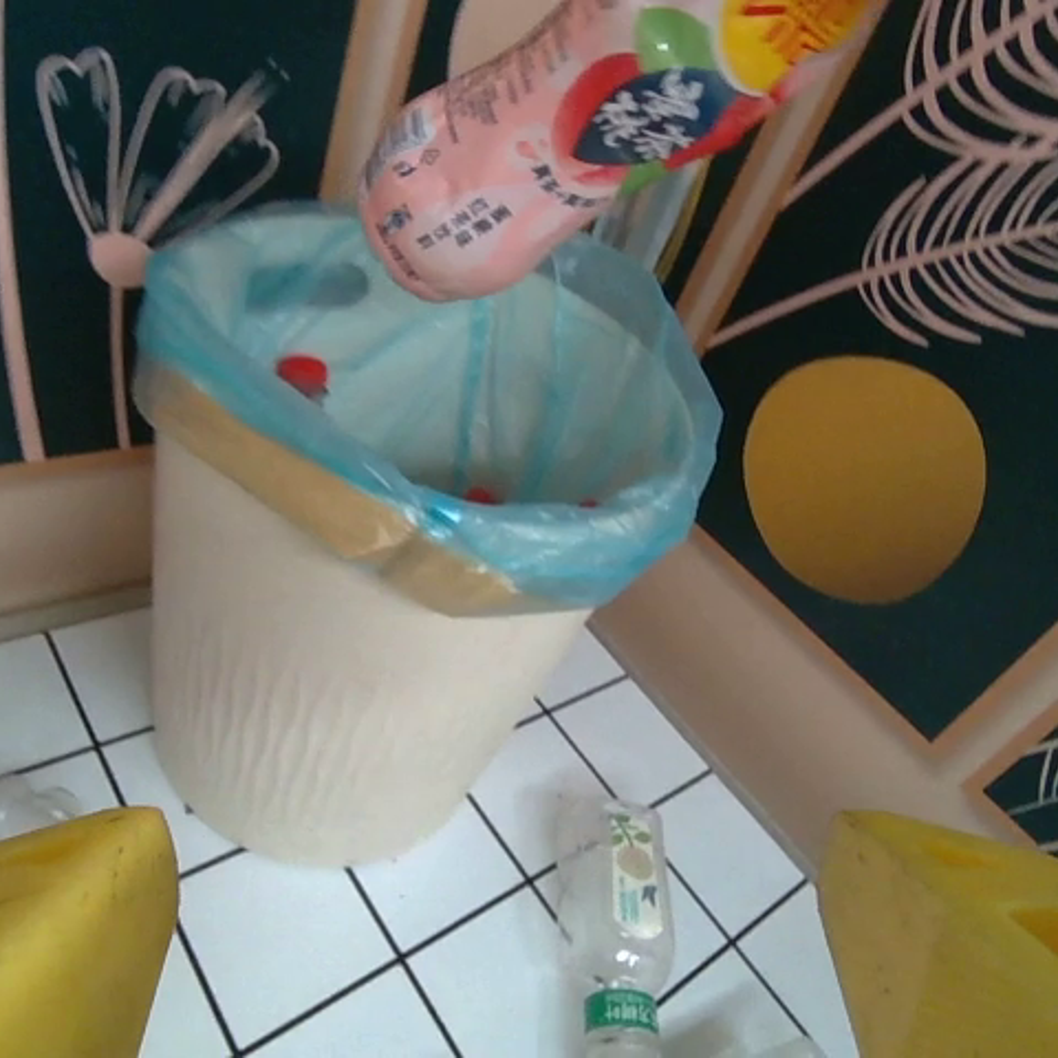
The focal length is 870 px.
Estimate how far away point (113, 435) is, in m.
0.560
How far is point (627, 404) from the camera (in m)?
0.480
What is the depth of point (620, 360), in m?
0.490
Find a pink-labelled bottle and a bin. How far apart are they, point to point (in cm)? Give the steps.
Pink-labelled bottle: pixel (556, 120), depth: about 26.1 cm
Bin: pixel (314, 684), depth: about 39.9 cm
Difference across the image: about 21.8 cm
Depth difference = 39.9 - 26.1 = 13.8 cm
Distance = sqrt(difference across the image^2 + depth difference^2) = sqrt(21.8^2 + 13.8^2) = 25.8 cm
